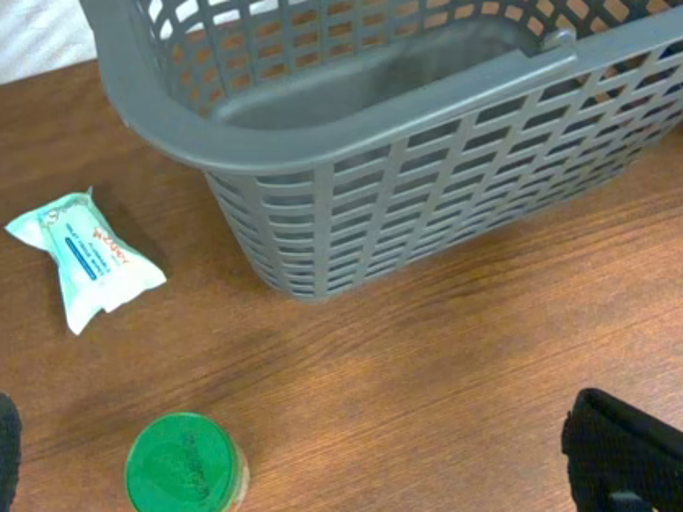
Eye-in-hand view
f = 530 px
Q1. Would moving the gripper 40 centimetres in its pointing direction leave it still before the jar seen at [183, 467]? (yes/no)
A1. no

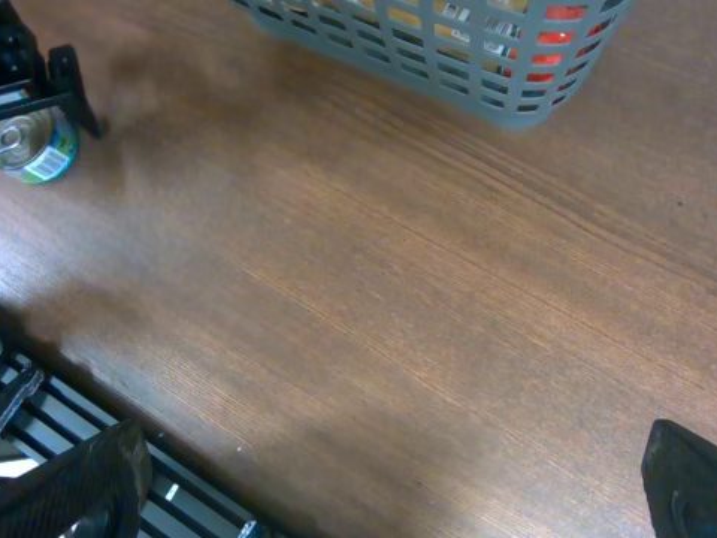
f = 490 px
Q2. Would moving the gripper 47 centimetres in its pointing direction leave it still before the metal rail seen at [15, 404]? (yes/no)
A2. no

